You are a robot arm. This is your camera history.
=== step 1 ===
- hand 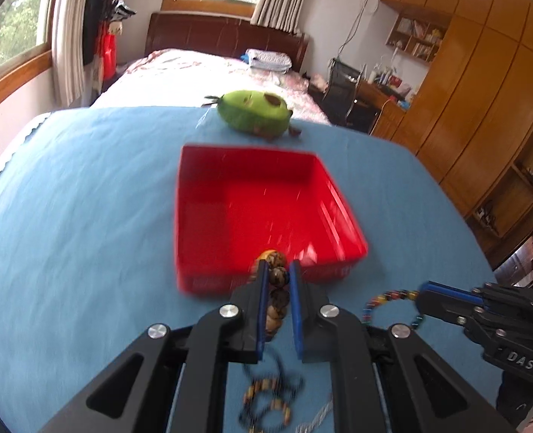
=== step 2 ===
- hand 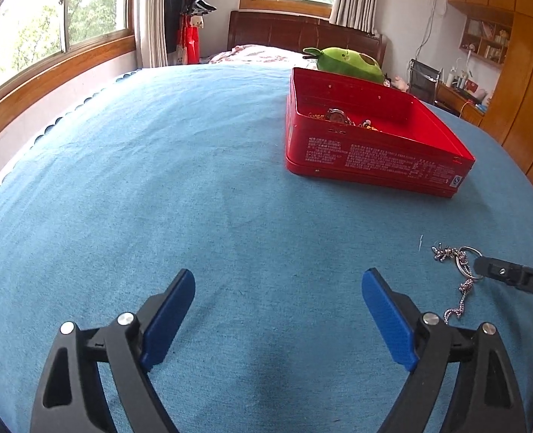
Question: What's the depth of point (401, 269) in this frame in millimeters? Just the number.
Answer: 175

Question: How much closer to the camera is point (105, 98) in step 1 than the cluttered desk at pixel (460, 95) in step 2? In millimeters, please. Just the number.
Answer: 380

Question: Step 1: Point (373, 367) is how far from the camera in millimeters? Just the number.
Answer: 51

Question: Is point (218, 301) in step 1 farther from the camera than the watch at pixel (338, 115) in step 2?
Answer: no

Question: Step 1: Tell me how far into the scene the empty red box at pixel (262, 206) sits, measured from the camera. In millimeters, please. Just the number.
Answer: 395

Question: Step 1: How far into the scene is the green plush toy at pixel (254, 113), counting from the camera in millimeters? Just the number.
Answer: 491

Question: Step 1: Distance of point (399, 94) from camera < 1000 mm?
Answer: no

